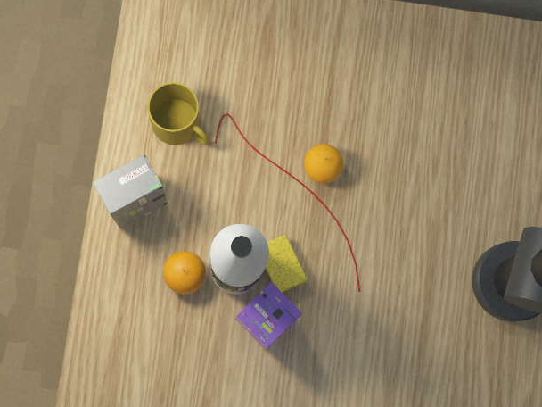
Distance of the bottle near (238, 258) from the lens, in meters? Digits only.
1.26

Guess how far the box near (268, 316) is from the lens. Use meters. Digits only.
1.42

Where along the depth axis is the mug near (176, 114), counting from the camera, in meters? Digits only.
1.59

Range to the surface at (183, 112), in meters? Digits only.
1.59

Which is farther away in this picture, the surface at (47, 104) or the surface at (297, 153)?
surface at (47, 104)

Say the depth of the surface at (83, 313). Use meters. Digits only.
1.52

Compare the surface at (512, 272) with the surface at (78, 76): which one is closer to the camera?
surface at (512, 272)

